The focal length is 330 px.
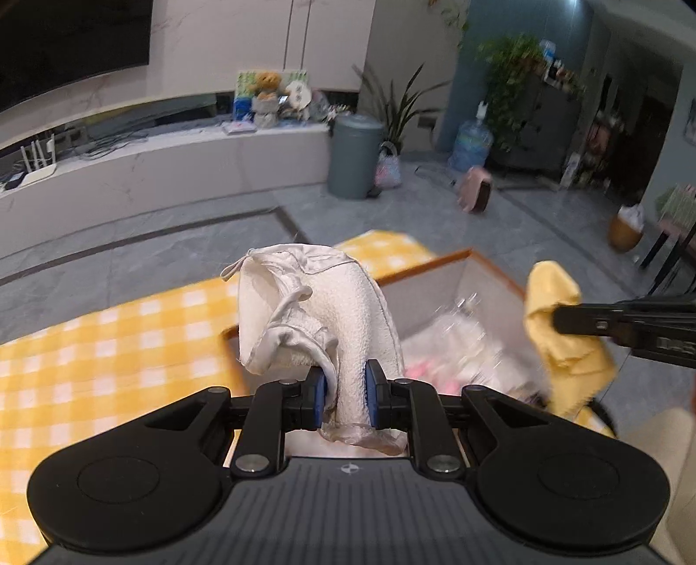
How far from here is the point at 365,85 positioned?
5.548ft

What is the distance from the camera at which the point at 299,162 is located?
1.600 metres

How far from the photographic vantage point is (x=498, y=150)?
90.45 inches

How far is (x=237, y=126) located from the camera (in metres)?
1.435

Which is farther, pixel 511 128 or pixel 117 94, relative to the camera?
pixel 511 128

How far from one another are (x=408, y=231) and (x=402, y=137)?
3.382ft

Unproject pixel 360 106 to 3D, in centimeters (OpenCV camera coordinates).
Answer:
(7.3, -108.5, 181.3)

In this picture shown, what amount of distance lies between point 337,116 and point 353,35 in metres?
0.590

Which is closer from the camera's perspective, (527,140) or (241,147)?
(241,147)

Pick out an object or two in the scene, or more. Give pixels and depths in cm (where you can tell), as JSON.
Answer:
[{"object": "water bottle", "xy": [470, 144]}, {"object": "grey bin", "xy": [354, 155], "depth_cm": 149.4}, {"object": "TV bench", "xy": [173, 173], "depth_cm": 128.8}, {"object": "yellow checked cloth", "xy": [98, 360], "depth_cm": 28.5}, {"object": "open box", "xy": [435, 264]}, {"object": "teddy bear", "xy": [265, 86], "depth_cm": 140.9}]

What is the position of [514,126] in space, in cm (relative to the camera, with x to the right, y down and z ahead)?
(129.3, -122.6, 210.0)

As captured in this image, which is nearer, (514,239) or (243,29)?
(243,29)

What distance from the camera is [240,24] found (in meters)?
1.175

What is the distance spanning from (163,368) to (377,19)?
2040 millimetres

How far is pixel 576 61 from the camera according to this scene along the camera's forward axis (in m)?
2.272

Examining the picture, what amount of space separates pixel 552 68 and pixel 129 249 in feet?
11.286

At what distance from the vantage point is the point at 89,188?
3.530 ft

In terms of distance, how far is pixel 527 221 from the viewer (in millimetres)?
1810
